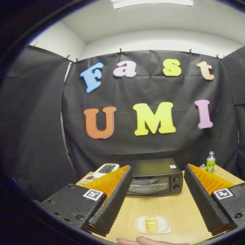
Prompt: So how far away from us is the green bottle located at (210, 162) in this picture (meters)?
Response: 0.499 m.

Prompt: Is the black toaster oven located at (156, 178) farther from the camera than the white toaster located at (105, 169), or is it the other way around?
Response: The white toaster.

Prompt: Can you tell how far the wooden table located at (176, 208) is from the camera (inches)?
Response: 12.7 in.

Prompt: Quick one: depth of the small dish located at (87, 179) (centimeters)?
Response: 73.8 cm.

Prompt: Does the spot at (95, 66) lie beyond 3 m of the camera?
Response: Nope.

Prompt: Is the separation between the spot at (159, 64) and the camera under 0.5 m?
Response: Nope.

